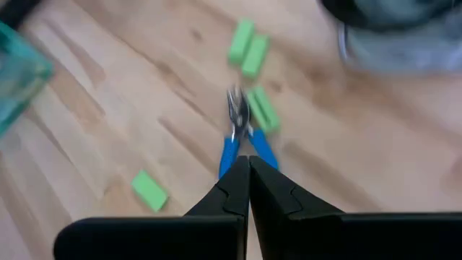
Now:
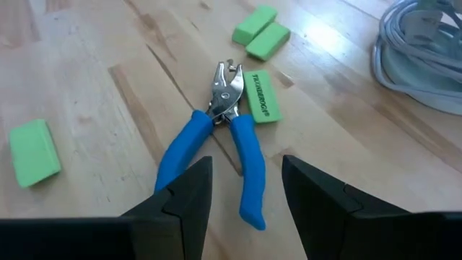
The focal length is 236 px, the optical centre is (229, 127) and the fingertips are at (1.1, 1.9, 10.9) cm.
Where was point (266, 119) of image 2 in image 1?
[269, 127]
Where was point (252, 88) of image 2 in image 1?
[254, 105]
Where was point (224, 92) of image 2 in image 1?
[238, 117]
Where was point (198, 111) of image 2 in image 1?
[227, 136]
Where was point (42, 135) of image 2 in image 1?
[149, 178]
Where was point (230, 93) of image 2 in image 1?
[242, 116]
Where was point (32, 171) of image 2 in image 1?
[157, 201]
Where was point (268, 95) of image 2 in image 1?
[266, 107]
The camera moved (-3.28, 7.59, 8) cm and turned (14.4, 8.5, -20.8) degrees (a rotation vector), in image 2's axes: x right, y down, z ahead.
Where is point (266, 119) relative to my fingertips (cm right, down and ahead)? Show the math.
In image 1: (269, 127)
Lens distortion: small
Corrected for the turn = (269, 127) rotated by (-14.4, -8.5, 20.8) degrees = (221, 194)
Parallax in y = 194 − 119 = 75 px
Pixels from centre = 194 − 127 = 67 px
Depth = (focal length × move down − pixels from centre × move ahead) / parallax = (236 × 7.59 − 67 × 8) / 75 = (1791.24 − 536) / 75 = 1255.24 / 75 = 16.7 cm
Right of the camera = (x − centre x) × depth / focal length = (266 − 229) × 16.7 / 236 = 2.6 cm
Down from the camera = (y − centre y) × depth / focal length = (119 − 127) × 16.7 / 236 = -0.6 cm
From the fingertips = (right, down, depth) − fingertips = (2.6, -0.6, 16.7) − (1.1, 1.9, 10.9) = (1.5, -2.5, 5.8) cm
Is that point where the fingertips would close? no
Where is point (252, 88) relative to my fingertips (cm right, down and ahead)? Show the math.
In image 1: (254, 105)
Lens distortion: small
Corrected for the turn = (254, 105) rotated by (-14.4, -8.5, 20.8) degrees = (215, 168)
Parallax in y = 168 − 88 = 80 px
Pixels from centre = 168 − 127 = 41 px
Depth = (focal length × move down − pixels from centre × move ahead) / parallax = (236 × 7.59 − 41 × 8) / 80 = (1791.24 − 328) / 80 = 1463.24 / 80 = 18.3 cm
Right of the camera = (x − centre x) × depth / focal length = (252 − 229) × 18.3 / 236 = 1.8 cm
Down from the camera = (y − centre y) × depth / focal length = (88 − 127) × 18.3 / 236 = -3.0 cm
From the fingertips = (right, down, depth) − fingertips = (1.8, -3.0, 18.3) − (1.1, 1.9, 10.9) = (0.7, -4.9, 7.4) cm
Is that point where the fingertips would close? no
